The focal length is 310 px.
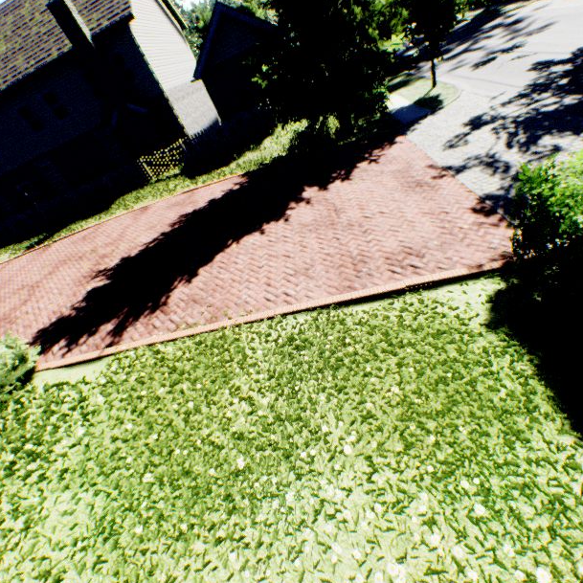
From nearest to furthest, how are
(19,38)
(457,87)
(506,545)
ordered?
(506,545)
(457,87)
(19,38)

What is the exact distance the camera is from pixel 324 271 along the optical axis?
22.1 feet

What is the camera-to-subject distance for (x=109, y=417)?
5.03 m

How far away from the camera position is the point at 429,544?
294cm

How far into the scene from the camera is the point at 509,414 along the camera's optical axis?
11.8 feet

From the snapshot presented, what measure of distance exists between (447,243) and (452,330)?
7.99 ft

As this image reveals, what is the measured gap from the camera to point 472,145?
933cm

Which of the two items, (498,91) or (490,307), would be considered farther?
(498,91)

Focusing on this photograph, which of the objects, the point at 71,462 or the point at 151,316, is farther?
the point at 151,316

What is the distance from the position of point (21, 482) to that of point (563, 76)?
18064 mm

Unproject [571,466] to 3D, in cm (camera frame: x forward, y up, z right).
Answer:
(306, -174, 280)

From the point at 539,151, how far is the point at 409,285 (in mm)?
5721

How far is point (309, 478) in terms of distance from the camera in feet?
11.8

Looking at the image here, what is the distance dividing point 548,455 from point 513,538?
944 millimetres

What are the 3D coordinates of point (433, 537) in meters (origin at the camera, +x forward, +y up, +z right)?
(2.94, -2.34, 1.35)

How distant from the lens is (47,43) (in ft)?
56.7

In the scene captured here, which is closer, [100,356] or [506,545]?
[506,545]

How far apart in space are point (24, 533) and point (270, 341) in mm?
3985

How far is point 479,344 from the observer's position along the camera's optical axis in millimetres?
4476

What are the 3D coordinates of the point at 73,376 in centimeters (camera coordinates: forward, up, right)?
(633, -174, -448)

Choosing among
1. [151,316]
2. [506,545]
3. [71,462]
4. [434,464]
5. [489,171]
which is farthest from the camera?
[489,171]

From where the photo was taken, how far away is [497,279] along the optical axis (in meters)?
5.27

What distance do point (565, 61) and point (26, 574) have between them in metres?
19.9
